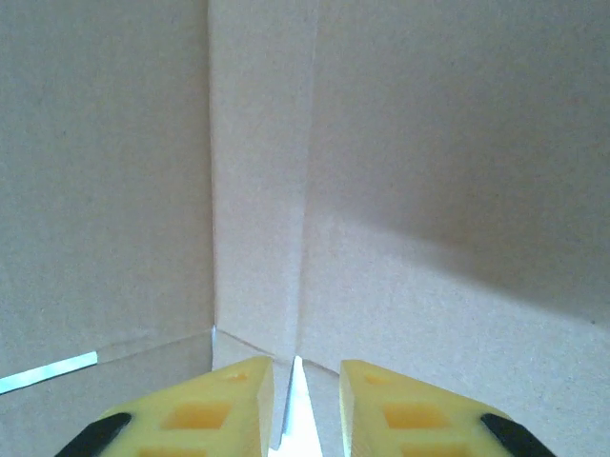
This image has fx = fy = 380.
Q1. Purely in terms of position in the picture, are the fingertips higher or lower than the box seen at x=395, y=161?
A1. lower

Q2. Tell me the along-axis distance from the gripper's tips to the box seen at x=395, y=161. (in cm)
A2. 4.8 cm

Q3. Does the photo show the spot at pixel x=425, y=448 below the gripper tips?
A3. yes

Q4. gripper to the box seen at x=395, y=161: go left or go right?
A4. right

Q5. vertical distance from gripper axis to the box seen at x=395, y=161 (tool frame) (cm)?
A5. 4.2 cm up

